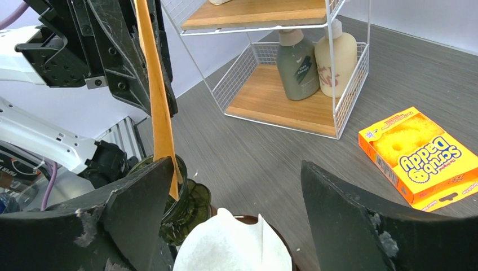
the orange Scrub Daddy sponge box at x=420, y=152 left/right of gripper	right
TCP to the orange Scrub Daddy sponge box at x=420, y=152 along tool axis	5.3 inches
